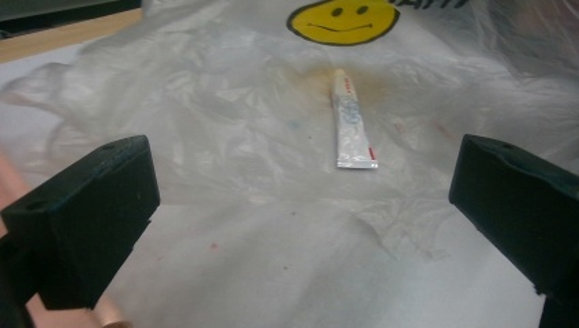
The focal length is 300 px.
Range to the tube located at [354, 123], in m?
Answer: 0.276 m
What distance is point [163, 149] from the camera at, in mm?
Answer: 246 mm
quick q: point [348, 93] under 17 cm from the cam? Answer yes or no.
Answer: no
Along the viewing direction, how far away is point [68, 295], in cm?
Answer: 5.6 cm
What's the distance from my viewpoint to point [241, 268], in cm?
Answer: 18.8 cm
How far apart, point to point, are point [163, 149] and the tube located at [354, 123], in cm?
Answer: 17.0 cm
